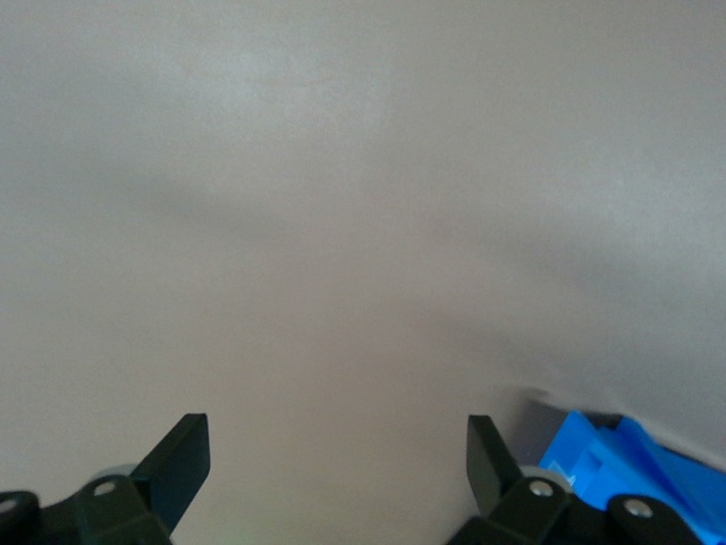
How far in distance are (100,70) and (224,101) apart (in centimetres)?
12.8

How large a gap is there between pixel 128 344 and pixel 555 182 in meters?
0.482

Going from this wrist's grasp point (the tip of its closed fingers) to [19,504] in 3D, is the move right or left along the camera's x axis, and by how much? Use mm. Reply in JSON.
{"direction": "left", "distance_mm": 67}

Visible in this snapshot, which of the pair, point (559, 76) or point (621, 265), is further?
point (621, 265)

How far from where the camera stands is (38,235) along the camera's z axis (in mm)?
479

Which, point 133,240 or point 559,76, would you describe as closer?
point 559,76

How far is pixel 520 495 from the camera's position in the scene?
0.103m

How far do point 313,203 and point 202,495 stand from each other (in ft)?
1.271

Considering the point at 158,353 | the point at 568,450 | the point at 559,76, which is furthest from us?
the point at 158,353

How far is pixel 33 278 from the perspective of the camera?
493 millimetres

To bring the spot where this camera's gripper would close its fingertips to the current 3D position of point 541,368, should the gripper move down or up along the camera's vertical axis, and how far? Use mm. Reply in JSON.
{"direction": "down", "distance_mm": 30}

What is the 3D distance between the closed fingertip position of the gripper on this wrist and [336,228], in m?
0.292

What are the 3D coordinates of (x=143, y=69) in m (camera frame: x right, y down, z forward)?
(-0.214, -0.199, 0.419)

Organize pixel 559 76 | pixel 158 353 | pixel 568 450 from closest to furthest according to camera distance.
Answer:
pixel 559 76
pixel 568 450
pixel 158 353

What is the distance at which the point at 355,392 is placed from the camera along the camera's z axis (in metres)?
0.477

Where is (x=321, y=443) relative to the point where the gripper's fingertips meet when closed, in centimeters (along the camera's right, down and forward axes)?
(-4.0, 12.7, 33.4)

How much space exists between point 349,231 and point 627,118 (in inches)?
10.46

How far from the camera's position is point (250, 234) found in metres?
0.447

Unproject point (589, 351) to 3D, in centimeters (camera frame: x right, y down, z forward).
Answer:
(22.2, 7.4, 43.3)

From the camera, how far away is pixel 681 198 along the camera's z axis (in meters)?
0.388

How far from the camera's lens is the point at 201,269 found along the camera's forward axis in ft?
1.523

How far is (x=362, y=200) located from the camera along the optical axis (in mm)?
424

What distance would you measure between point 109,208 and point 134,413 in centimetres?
24.3

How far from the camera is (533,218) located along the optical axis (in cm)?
40.8

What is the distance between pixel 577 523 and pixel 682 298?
0.400m

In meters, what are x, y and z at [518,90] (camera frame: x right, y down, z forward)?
(0.134, -0.164, 0.383)

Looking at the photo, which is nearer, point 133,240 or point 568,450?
point 568,450
